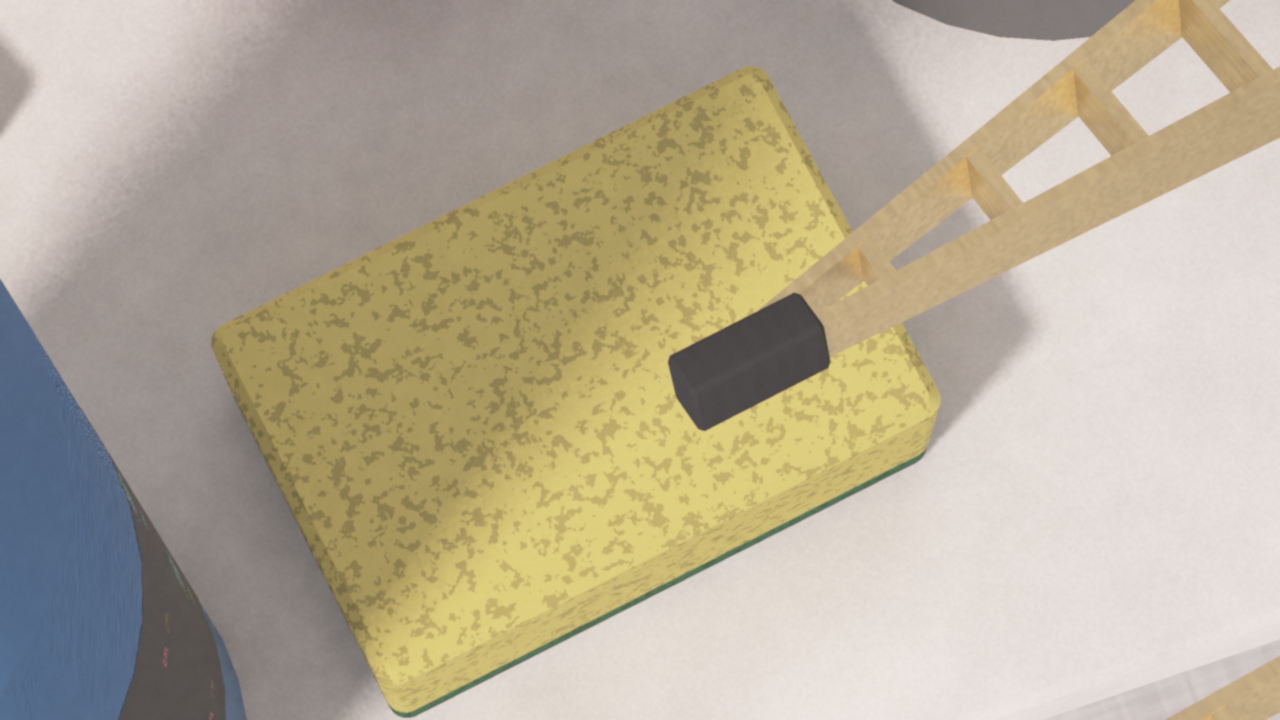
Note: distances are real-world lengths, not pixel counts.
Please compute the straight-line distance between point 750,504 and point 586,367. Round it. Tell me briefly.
3 cm
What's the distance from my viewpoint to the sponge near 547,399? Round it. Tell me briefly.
Roughly 70 cm.
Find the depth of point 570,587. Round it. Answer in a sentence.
I'd estimate 70 cm.
